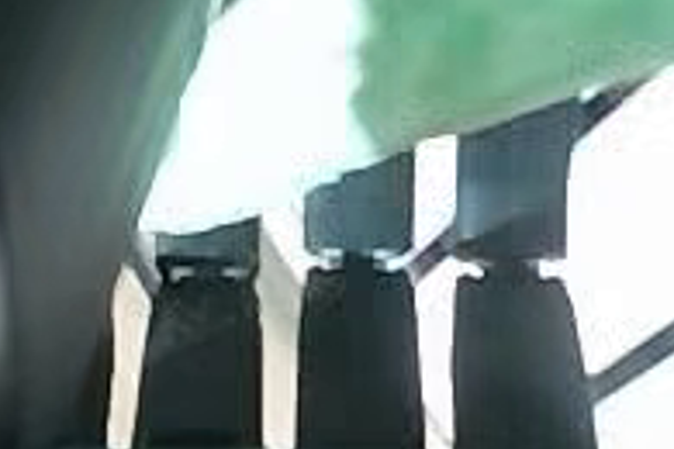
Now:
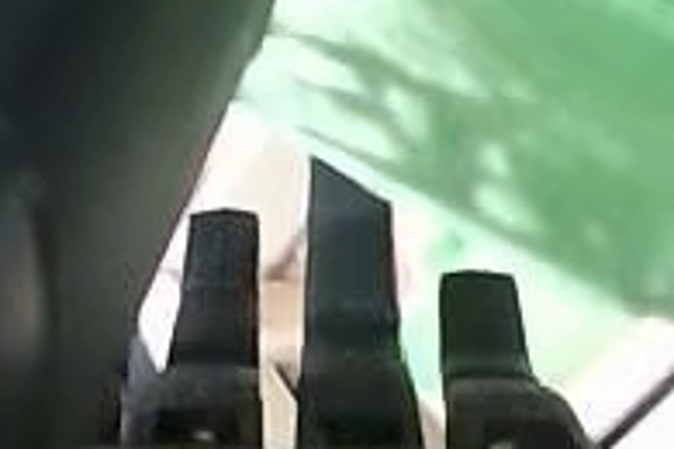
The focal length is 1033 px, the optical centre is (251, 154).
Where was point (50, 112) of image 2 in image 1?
on the gripper
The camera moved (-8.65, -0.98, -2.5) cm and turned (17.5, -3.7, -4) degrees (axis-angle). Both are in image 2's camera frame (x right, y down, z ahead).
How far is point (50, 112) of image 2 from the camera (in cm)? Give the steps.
Match in image 1: it moves with the camera, so can't triangulate
Estimated depth ≈ 6.1 cm
